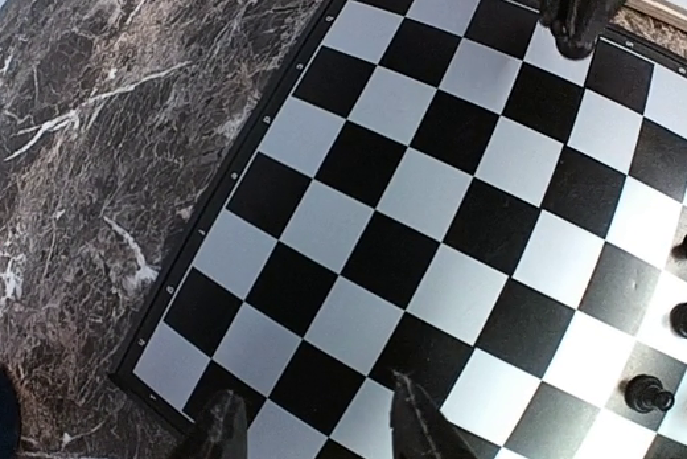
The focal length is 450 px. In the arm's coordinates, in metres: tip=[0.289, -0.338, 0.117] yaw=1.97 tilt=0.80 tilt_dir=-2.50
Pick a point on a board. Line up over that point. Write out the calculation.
Board: at (449, 205)
Going straight down, the gripper lands at: (370, 372)
Error right in the image: about 0.037 m
Error up in the image: about 0.067 m
Image right, in the arm's axes = (cos(yaw), sin(yaw)) = (cos(1.97), sin(1.97)) = (-0.389, 0.921)
Image up, in the arm's axes = (-sin(yaw), cos(yaw)) = (-0.921, -0.389)
Move = error right * image right + error up * image up = 0.037 * (-0.389, 0.921) + 0.067 * (-0.921, -0.389) = (-0.076, 0.008) m
New position = tip + move = (0.289, -0.338) + (-0.076, 0.008) = (0.213, -0.330) m
Distance to move = sqrt((-0.076)^2 + 0.008^2) = 0.076 m
Lined up before moving (within 0.02 m)? 0.076 >= 0.02, so no
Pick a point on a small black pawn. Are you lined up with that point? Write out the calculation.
Small black pawn: at (646, 397)
Going straight down, the gripper lands at: (370, 372)
Error right in the image: about 0.114 m
Error up in the image: about -0.023 m
Image right, in the arm's axes = (cos(yaw), sin(yaw)) = (cos(1.97), sin(1.97)) = (-0.389, 0.921)
Image up, in the arm's axes = (-sin(yaw), cos(yaw)) = (-0.921, -0.389)
Move = error right * image right + error up * image up = 0.114 * (-0.389, 0.921) + (-0.023) * (-0.921, -0.389) = (-0.023, 0.114) m
New position = tip + move = (0.289, -0.338) + (-0.023, 0.114) = (0.266, -0.224) m
Distance to move = sqrt((-0.023)^2 + 0.114^2) = 0.116 m
Lined up (within 0.02 m)? 0.116 >= 0.02, so no
